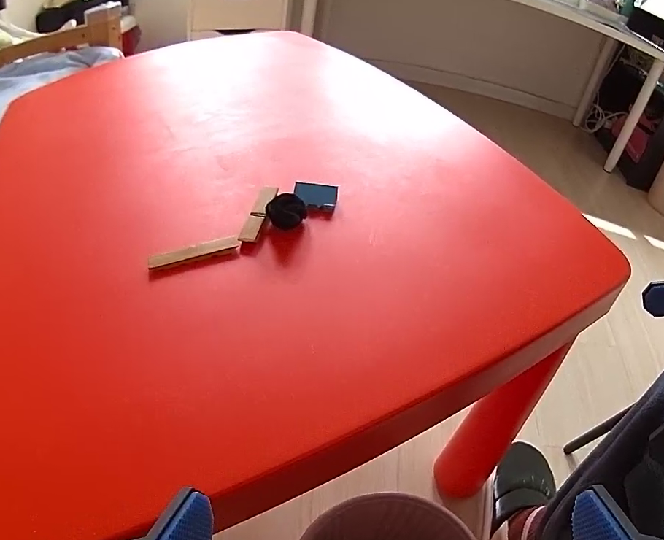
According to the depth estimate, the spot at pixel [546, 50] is 1.767 meters from the camera.
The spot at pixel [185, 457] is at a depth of 0.186 meters.
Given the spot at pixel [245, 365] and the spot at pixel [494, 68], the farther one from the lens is the spot at pixel [494, 68].
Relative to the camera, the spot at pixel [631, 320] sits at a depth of 0.969 meters.
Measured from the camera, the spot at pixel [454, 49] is 1.858 meters away.
